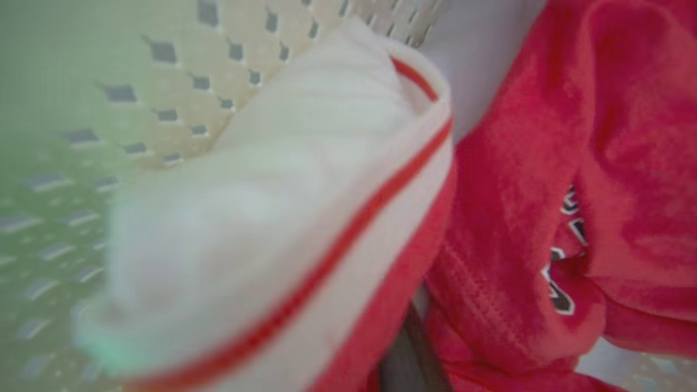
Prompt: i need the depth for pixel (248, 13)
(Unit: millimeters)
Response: about 74 mm

